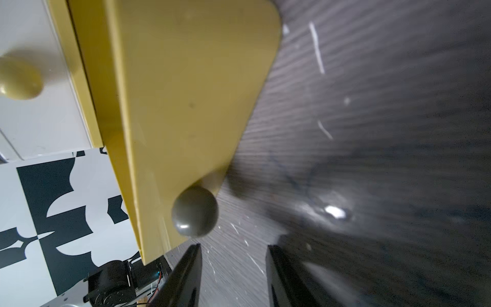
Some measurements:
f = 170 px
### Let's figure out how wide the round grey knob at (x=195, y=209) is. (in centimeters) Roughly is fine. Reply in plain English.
For the round grey knob at (x=195, y=209), the width is 3 centimeters.

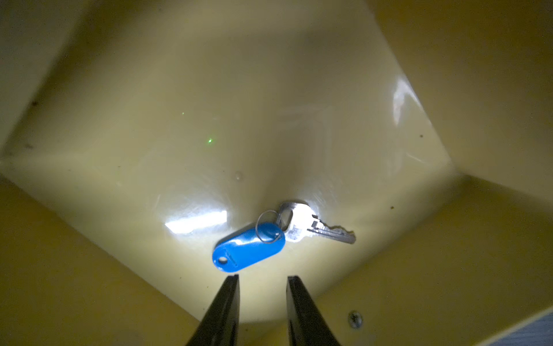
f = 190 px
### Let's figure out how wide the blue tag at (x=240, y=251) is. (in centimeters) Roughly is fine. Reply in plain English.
For the blue tag at (x=240, y=251), the width is 2 centimeters.

